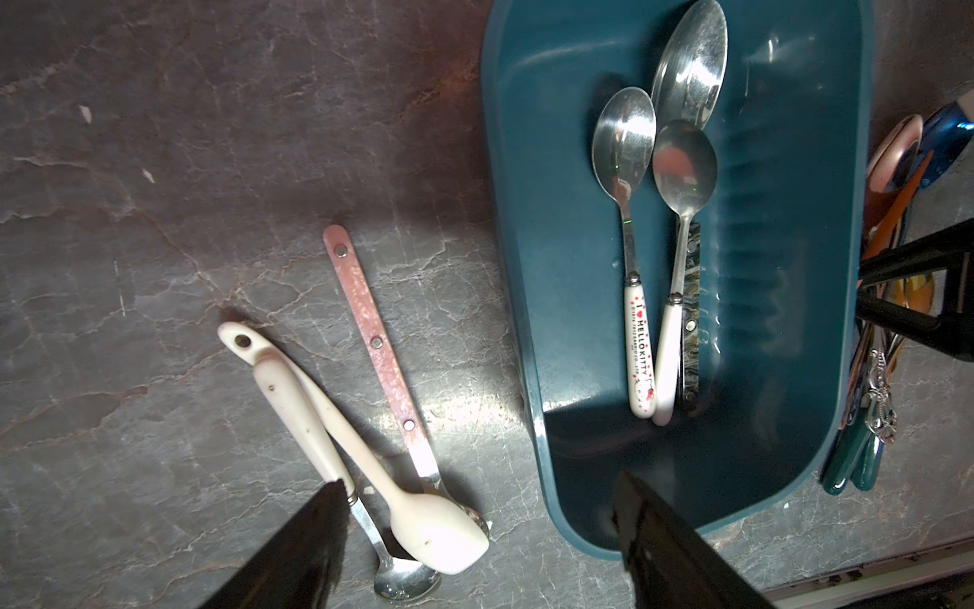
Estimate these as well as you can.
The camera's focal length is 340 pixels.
Q1. How far should I advance the hand so its fingertips are level with the spoons @ (625, 137)? A rough figure will do. Don't use digits.
A1. thirteen centimetres

Q2. How far should I advance the hand so its fingertips are level with the white spoon @ (432, 522)? A rough figure will do. Don't use digits.
A2. five centimetres

Q3. Move the jaws to point at the spoons @ (625, 137): how far each way? A rough figure will do. Don't use digits.
A3. right by seven centimetres, up by eight centimetres

Q4. Could you tell me the side and height adjustment to line the gripper up with the white spoon @ (432, 522)? A rough figure will do. Don't use digits.
A4. left by three centimetres, down by nine centimetres

